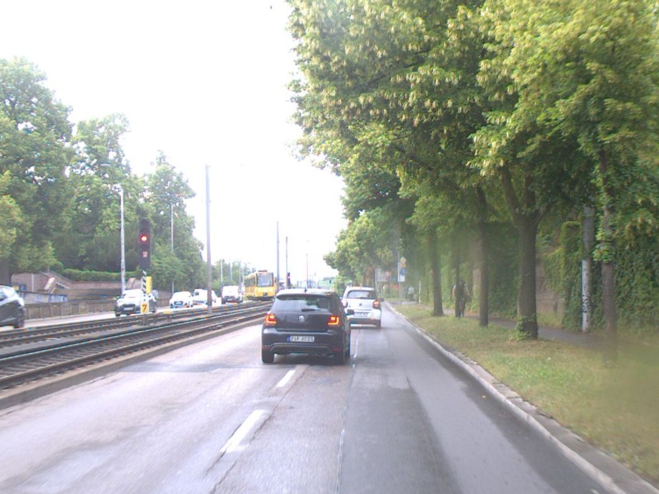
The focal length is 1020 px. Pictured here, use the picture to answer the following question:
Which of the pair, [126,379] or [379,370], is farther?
[379,370]

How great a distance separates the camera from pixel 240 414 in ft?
38.8

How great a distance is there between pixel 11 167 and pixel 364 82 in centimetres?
4625

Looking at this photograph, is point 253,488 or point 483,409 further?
point 483,409

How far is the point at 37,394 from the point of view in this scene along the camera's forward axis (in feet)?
45.1

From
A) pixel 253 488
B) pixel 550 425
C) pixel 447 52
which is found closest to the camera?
pixel 253 488

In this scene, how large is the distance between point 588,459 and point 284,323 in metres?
11.1

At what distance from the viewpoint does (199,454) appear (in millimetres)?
8996

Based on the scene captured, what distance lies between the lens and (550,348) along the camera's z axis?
20.5m

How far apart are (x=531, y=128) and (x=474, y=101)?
181 cm

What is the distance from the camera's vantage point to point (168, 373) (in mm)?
17307

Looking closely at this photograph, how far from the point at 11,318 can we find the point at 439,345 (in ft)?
53.7

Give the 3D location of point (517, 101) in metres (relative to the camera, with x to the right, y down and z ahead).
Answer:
(3.76, -2.79, 20.32)

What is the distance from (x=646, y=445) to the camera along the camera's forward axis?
8.77 meters

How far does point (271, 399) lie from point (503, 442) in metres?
4.23

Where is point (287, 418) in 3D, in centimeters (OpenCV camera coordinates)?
(-47, 184, 1148)

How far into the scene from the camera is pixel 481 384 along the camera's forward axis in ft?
50.6

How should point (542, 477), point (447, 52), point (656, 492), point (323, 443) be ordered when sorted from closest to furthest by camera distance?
point (656, 492)
point (542, 477)
point (323, 443)
point (447, 52)

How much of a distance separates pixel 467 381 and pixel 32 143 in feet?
173

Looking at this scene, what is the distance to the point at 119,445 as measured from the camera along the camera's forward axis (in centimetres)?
958

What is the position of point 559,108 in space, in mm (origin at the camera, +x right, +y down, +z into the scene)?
(3682, -2113, 16161)

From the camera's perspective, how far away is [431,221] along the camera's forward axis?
37.7 metres
